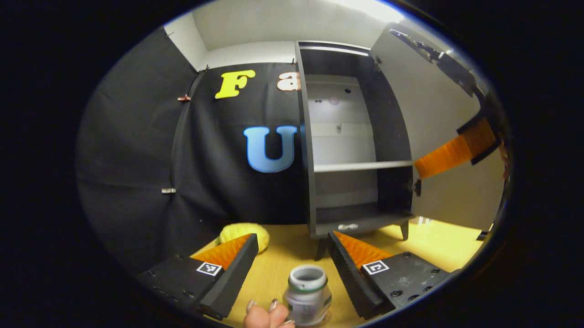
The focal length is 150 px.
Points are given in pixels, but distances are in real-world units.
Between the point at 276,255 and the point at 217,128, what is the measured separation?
2.819ft

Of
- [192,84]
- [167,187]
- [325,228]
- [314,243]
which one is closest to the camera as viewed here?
[325,228]

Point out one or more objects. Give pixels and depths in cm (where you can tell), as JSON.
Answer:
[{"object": "small white bottle", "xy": [308, 294]}, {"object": "grey cabinet", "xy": [360, 166], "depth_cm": 36.2}, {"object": "yellow round sponge", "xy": [244, 232]}]

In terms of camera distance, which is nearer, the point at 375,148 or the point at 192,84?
the point at 375,148

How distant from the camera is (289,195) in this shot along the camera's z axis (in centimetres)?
82.4

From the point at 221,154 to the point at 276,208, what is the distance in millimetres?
490

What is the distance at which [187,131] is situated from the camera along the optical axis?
807 mm

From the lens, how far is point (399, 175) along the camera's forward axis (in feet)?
1.447

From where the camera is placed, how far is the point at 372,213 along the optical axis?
0.463m

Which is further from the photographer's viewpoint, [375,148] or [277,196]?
[277,196]

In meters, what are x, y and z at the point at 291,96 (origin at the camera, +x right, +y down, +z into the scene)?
(0.012, -0.552, 0.909)

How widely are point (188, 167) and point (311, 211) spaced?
843mm

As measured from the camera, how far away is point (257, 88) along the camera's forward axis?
892 mm

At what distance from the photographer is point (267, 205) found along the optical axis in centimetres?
81.2

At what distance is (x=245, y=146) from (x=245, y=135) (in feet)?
0.257

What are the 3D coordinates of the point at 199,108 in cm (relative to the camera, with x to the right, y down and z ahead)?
(-64.5, -47.1, 82.1)

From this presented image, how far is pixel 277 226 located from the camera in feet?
2.551

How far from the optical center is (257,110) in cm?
86.6
